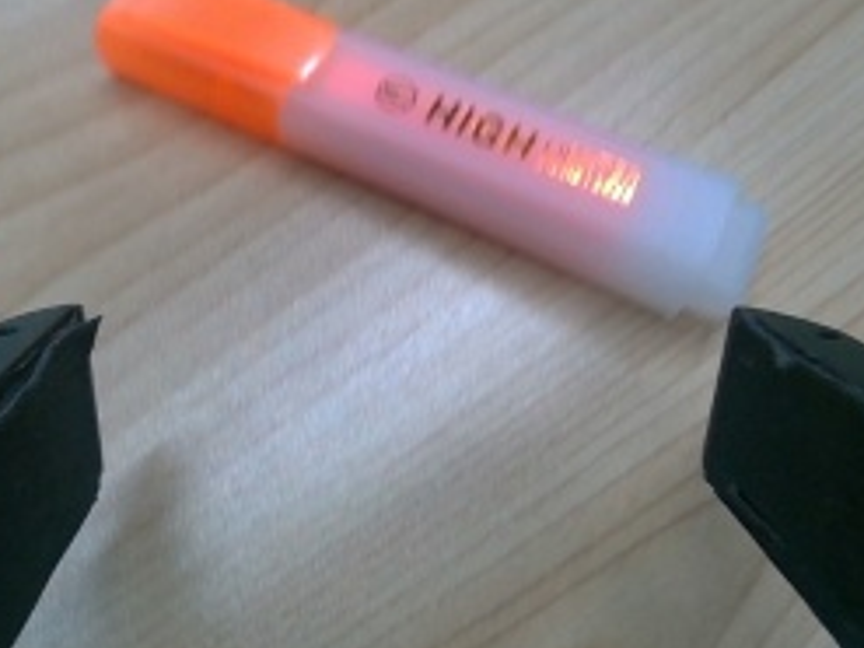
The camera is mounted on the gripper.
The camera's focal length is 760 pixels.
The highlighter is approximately 2cm in width.
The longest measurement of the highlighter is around 12cm.
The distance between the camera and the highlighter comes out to 13cm.
